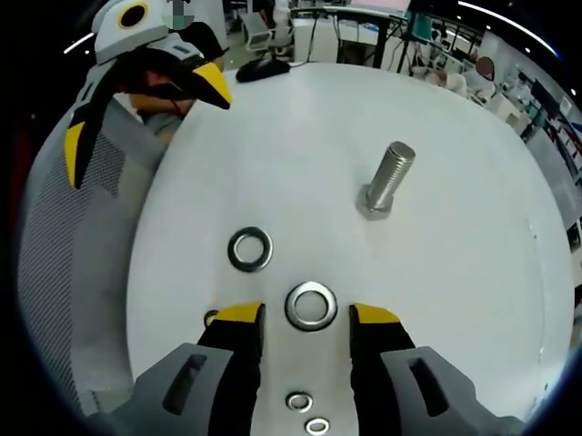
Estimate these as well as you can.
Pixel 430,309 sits 0.116 meters from the camera.
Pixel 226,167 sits 0.182 meters from the camera.
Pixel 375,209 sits 0.143 meters from the camera.
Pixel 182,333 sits 0.111 meters from the camera.
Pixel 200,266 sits 0.137 meters from the camera.
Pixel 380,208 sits 0.143 meters from the camera.
